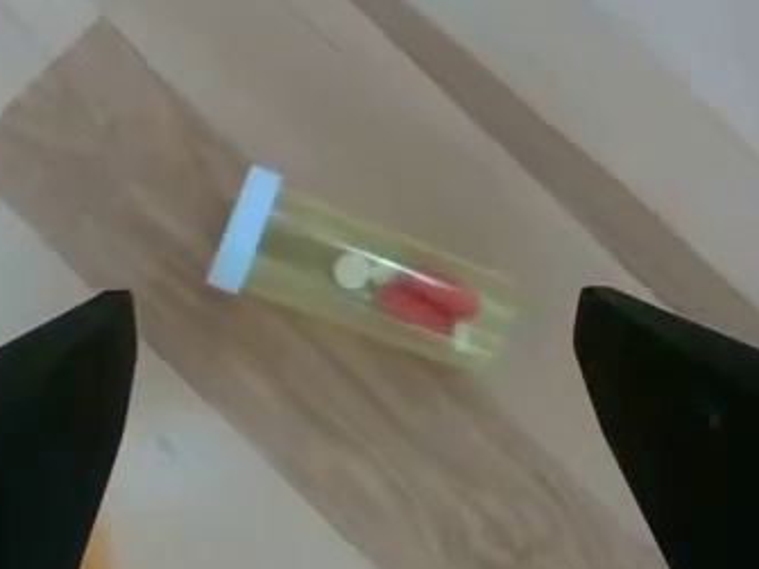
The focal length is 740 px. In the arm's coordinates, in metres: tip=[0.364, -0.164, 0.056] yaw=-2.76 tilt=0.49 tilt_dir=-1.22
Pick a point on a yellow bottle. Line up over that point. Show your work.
Yellow bottle: at (316, 259)
Spot straight below the gripper: (338, 314)
Offset right in the image ≈ -0.005 m
Offset up in the image ≈ 0.013 m
Image right, in the arm's axes = (cos(yaw), sin(yaw)) = (cos(-2.76), sin(-2.76)) = (-0.928, -0.372)
Image up, in the arm's axes = (-sin(yaw), cos(yaw)) = (0.372, -0.928)
Move = offset right × image right + offset up × image up = -0.005 × (-0.928, -0.372) + 0.013 × (0.372, -0.928) = (0.009, -0.010) m
Target = tip + move = (0.364, -0.164) + (0.009, -0.010) = (0.373, -0.174) m
Length of the move = √(0.009² + (-0.010)²) = 0.013 m
Lined up before moving (within 0.02 m)? 0.013 < 0.02, so yes
